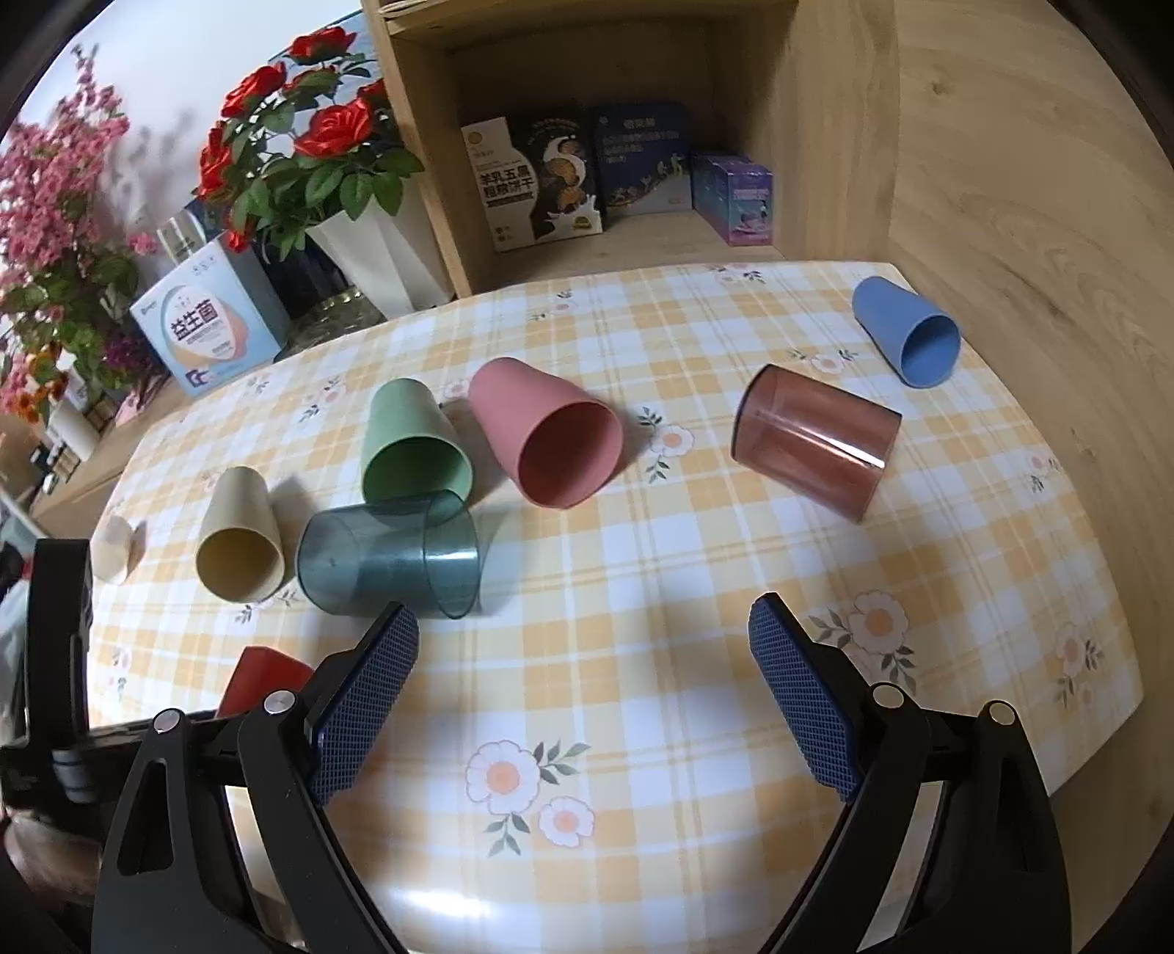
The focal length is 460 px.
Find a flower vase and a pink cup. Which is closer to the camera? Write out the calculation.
Flower vase: pixel (393, 263), depth ≈ 46.1 cm
Pink cup: pixel (556, 439), depth ≈ 30.9 cm
Compare the depths: 30.9 < 46.1
Answer: pink cup
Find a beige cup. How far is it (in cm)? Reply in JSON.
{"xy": [238, 555], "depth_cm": 29.0}
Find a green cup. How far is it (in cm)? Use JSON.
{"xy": [413, 455], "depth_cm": 31.9}
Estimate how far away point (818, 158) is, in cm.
35.8
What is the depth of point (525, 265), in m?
0.596
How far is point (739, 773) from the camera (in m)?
0.172
